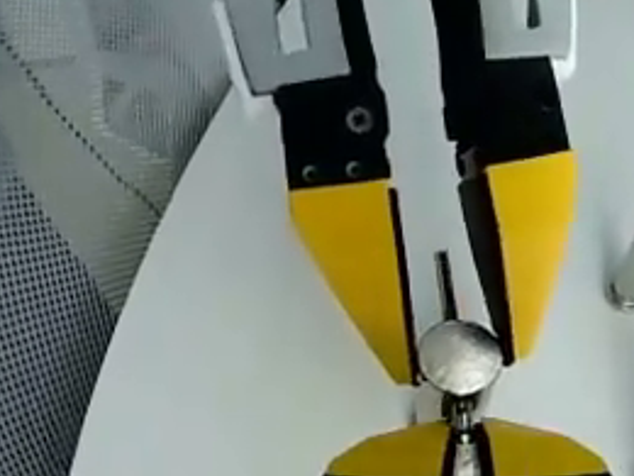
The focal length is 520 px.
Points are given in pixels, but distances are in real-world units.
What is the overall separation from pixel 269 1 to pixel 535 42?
59mm

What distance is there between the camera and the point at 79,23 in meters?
0.252

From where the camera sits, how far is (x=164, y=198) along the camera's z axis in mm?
291

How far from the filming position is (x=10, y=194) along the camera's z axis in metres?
0.219

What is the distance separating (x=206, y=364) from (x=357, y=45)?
5.36 inches

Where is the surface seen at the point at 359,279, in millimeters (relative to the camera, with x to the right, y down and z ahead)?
(9, 8, 106)

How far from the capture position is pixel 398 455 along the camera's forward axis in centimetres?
9.4

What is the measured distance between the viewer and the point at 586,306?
184mm

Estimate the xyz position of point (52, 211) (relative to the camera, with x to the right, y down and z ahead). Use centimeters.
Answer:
(-13.5, -1.0, 23.7)

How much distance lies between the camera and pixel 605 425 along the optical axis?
152 mm

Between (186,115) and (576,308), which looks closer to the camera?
(576,308)

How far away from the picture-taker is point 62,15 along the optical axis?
244 millimetres

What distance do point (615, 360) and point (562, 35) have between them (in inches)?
5.05

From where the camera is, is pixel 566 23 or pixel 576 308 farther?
pixel 576 308

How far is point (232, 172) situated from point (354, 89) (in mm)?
169

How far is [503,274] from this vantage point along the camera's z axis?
105mm

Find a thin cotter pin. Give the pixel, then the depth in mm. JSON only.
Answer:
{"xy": [462, 435], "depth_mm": 106}

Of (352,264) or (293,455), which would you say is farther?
(293,455)
